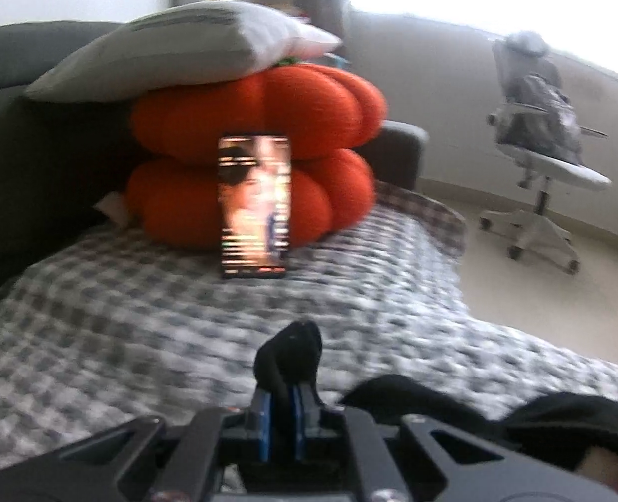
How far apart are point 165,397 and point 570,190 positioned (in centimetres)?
242.0

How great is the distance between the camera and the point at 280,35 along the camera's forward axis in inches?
15.76

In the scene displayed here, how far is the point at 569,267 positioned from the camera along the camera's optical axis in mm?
1408

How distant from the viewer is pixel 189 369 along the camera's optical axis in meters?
0.263

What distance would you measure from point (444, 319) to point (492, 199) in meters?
1.999

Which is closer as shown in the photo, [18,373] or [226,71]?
[18,373]

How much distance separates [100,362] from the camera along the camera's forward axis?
27.2cm

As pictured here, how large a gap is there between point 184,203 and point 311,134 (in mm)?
171

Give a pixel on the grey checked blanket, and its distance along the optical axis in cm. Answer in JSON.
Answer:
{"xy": [84, 312], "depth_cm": 31.1}

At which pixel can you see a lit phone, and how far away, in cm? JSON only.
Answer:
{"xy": [254, 207], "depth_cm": 39.9}

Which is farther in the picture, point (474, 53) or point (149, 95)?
point (474, 53)

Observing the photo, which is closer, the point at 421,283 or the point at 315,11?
the point at 421,283

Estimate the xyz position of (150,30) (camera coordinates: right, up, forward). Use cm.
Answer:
(-17.7, 26.9, 35.5)

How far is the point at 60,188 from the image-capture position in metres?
0.447

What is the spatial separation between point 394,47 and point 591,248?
160.1 cm

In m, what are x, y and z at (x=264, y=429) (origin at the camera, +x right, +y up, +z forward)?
(-0.012, -0.048, 0.092)

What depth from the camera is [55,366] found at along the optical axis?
0.860 ft

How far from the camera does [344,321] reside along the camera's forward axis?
0.332 m

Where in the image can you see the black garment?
(291, 351)

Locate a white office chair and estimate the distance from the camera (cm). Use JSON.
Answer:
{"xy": [543, 152], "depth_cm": 135.6}

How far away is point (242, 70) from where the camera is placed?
0.373 metres

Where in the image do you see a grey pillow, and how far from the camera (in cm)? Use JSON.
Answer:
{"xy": [184, 53], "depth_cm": 35.5}
